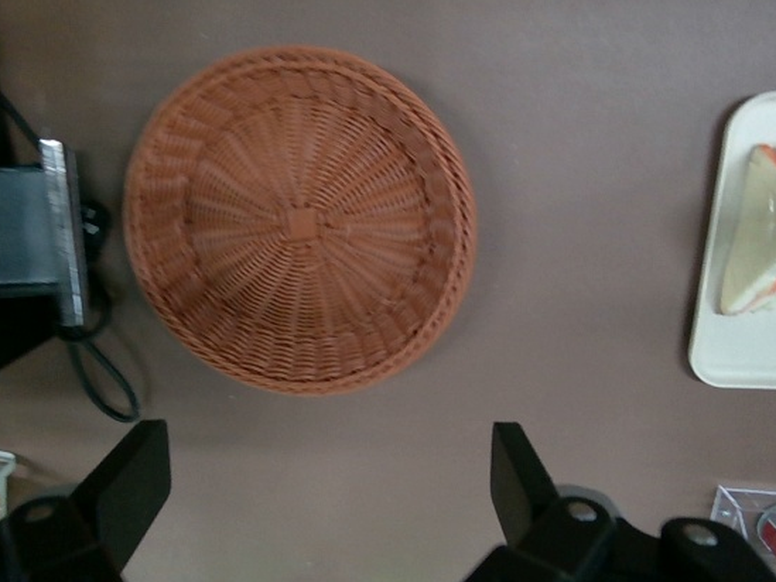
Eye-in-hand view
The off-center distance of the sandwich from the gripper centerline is 13.1 in right.
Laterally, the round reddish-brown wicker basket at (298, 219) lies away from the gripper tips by 2.1 in left.
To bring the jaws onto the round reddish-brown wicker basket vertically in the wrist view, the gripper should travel 1.1 in up.
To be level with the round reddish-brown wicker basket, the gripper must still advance 13.1 in.
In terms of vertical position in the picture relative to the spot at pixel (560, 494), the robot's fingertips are further up.
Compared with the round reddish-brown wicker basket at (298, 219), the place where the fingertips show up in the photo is lower.
